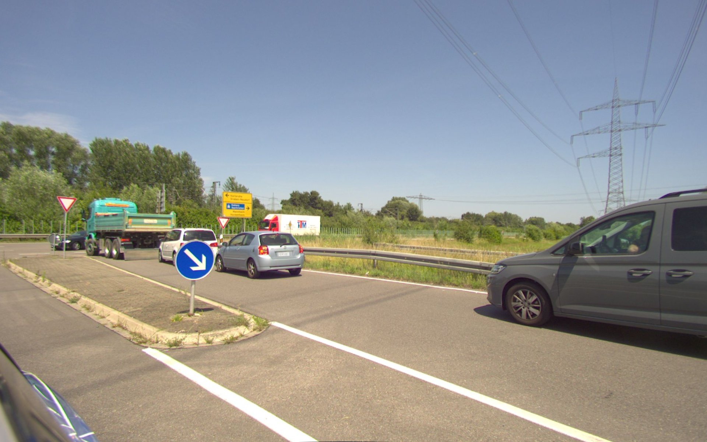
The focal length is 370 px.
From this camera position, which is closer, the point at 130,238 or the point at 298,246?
the point at 298,246

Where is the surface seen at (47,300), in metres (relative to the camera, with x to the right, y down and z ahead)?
(-6.41, 1.68, 7.85)

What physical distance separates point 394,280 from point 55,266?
14.0m

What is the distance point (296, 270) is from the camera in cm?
1177

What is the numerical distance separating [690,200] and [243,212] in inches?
893

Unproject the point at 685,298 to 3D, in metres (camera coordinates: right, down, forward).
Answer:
(3.73, 0.84, 4.06)

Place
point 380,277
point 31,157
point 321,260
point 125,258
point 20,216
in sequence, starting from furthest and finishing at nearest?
point 31,157, point 20,216, point 125,258, point 321,260, point 380,277

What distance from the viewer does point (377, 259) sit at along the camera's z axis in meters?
12.1

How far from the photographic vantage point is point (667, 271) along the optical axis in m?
4.15

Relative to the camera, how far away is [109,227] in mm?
20015

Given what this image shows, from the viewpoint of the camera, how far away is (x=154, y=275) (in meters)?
12.5

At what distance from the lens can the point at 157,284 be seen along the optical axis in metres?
9.83

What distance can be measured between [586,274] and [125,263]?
19.6 metres

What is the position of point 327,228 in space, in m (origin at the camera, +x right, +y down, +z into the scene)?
(-3.92, 1.67, 70.66)

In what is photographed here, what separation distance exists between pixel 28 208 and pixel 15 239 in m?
4.09

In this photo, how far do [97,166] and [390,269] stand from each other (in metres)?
80.9

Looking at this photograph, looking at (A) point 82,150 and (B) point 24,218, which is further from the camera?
(A) point 82,150

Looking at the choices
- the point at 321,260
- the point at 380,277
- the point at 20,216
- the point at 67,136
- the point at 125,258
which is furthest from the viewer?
the point at 67,136

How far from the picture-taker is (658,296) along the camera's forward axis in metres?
4.20

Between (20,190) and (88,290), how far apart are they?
3657cm

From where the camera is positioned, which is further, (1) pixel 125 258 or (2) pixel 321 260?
(1) pixel 125 258

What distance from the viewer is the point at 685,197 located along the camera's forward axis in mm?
4204

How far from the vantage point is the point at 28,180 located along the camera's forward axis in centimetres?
3518
